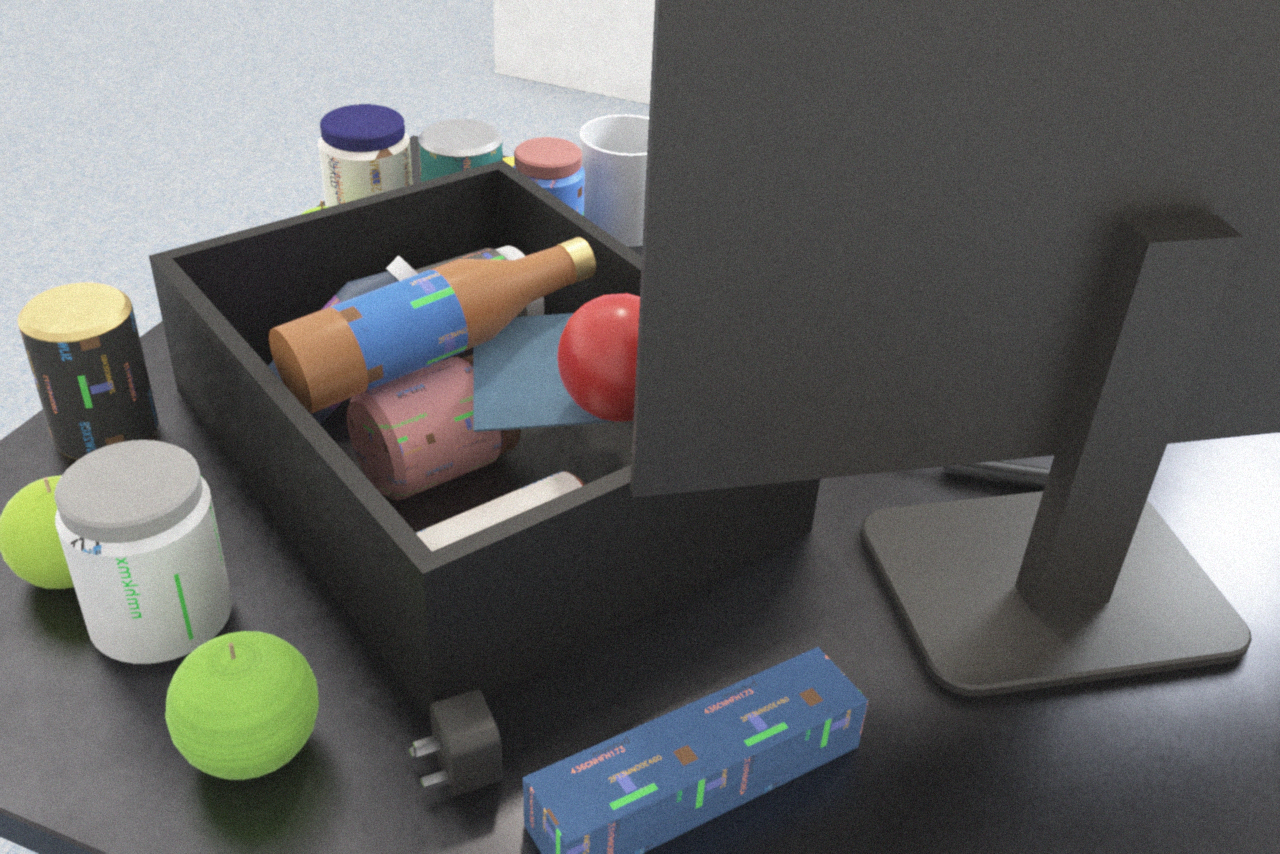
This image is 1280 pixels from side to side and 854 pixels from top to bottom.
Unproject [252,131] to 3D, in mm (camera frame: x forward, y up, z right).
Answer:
(3420, 788, -1033)

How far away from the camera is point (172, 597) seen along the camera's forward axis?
0.745 meters

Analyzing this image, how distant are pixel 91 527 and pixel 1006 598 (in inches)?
22.05

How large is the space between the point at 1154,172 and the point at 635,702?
0.415 meters

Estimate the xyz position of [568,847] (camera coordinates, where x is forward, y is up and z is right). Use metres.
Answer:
(0.641, -0.210, -0.036)

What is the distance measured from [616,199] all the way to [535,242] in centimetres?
15.6

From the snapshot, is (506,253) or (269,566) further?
(506,253)

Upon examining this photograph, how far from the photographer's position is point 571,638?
78.7 cm

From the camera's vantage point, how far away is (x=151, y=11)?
4.098 metres

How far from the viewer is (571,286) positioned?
1.028 metres

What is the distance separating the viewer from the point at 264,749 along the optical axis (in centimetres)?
67.6

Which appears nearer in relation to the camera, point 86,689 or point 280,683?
point 280,683

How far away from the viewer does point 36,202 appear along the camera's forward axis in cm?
305.5

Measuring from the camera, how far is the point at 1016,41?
2.002 ft

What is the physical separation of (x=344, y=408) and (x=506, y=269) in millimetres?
191

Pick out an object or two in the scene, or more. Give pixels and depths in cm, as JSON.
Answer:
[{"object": "jar", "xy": [143, 550], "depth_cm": 71.8}, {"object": "can", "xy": [88, 367], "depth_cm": 87.4}]

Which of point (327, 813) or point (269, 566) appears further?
point (269, 566)

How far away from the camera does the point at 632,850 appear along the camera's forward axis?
0.676m
